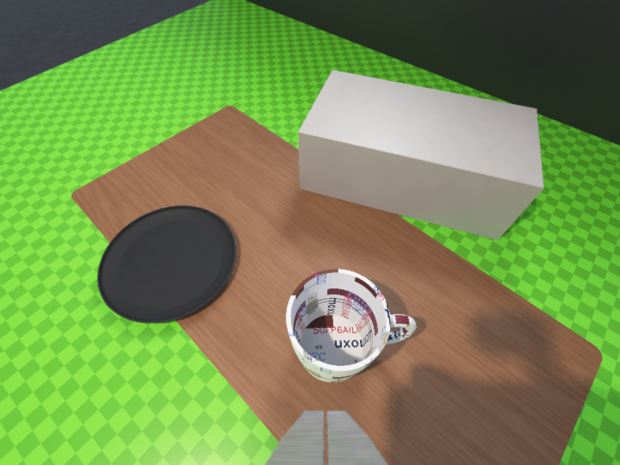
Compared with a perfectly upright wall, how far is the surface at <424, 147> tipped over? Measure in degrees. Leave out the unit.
90

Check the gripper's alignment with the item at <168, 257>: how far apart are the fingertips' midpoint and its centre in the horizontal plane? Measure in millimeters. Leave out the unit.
239

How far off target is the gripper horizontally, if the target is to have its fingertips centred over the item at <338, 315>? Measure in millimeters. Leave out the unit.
82

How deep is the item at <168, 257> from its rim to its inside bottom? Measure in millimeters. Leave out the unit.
9

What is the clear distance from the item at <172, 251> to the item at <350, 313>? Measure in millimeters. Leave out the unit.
94

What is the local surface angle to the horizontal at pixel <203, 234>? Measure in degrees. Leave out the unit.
0

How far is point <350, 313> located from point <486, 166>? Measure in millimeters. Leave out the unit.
205

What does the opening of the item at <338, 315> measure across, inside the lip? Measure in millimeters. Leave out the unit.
74

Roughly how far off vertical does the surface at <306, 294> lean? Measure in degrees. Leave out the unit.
3

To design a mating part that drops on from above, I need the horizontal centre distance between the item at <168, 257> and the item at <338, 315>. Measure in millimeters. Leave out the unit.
204

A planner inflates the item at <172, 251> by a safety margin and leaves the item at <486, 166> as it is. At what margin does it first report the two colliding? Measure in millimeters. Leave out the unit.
110

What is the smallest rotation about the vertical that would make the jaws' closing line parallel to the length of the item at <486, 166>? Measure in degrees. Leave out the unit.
18

